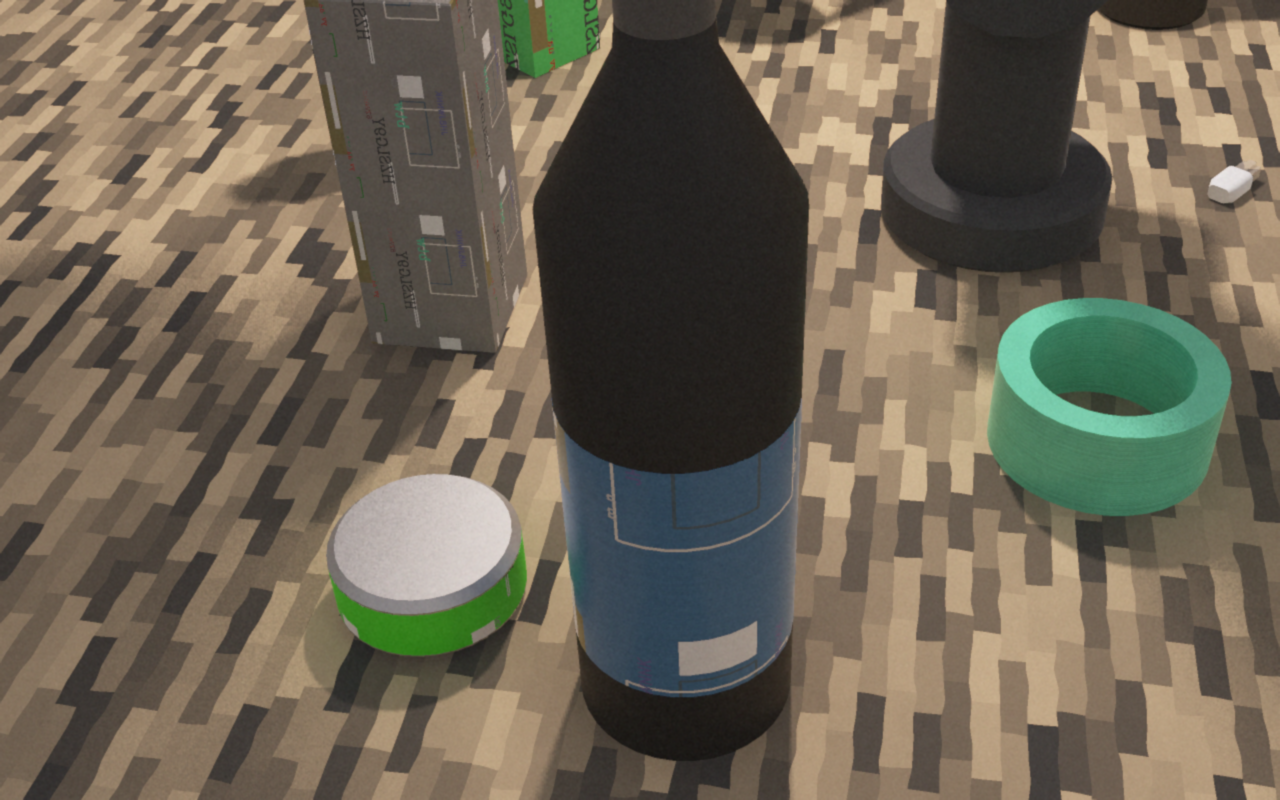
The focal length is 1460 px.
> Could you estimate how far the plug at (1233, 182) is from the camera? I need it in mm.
About 865 mm.
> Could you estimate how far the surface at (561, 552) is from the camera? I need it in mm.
About 671 mm.
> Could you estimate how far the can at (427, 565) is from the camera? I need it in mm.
About 619 mm.
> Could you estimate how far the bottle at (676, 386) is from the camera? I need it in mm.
About 456 mm.
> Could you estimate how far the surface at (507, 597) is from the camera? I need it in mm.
About 628 mm.
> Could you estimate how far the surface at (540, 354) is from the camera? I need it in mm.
About 786 mm.
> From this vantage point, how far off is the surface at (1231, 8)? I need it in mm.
About 1070 mm.
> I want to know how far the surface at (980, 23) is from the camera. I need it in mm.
About 743 mm.
